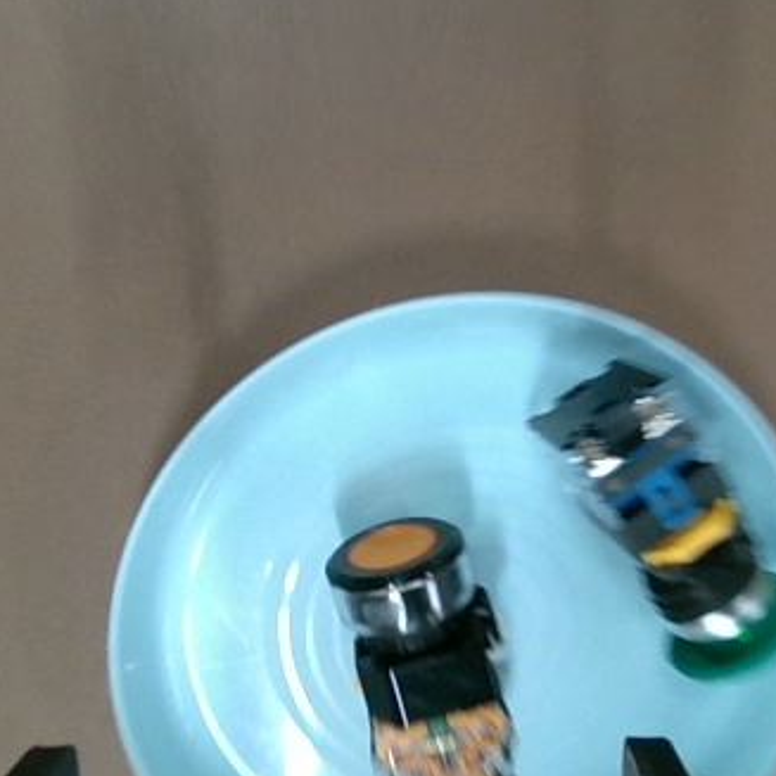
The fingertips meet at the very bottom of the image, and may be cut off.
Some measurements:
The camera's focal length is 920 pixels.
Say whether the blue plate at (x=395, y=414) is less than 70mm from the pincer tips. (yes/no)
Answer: no
